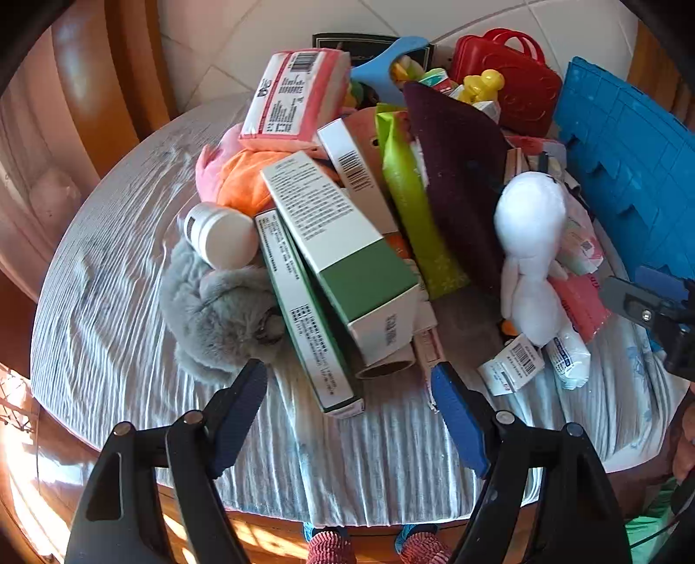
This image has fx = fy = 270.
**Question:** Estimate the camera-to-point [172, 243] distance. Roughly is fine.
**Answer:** approximately 11 inches

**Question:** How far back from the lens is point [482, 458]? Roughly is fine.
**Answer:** approximately 2 inches

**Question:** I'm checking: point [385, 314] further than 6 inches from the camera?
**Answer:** nope

